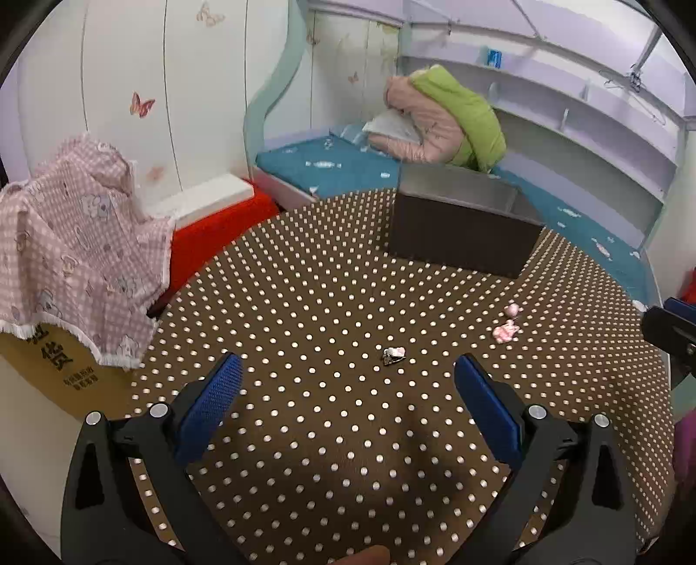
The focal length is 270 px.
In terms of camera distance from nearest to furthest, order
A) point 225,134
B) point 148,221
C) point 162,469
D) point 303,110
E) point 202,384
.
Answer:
point 162,469 < point 202,384 < point 148,221 < point 225,134 < point 303,110

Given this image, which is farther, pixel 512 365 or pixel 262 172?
pixel 262 172

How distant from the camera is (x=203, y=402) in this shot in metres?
0.074

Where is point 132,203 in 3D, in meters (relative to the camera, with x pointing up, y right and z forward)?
(0.292, -0.817, 0.733)

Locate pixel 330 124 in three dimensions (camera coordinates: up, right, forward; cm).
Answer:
(96.6, -11.3, 145.9)

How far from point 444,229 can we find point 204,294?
0.218m

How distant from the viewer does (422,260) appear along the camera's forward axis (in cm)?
25.1

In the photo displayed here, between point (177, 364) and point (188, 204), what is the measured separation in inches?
42.24

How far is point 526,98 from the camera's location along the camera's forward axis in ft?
3.232

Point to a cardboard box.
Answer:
(61, 368)

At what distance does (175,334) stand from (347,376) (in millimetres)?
140

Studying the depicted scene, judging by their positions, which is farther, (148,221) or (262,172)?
(262,172)

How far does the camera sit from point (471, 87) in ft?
3.926

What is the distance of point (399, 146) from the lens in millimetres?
1206

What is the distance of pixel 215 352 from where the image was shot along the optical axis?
0.561ft

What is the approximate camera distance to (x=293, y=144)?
1375 mm

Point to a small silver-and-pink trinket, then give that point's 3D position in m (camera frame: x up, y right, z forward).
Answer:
(394, 354), at (-0.049, 0.030, 0.168)

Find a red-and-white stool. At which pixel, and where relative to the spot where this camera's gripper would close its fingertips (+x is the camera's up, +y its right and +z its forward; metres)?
(219, 216), offset (0.298, -0.532, 0.863)

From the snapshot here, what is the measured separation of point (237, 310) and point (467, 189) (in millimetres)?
272

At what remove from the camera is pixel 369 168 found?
114.6cm
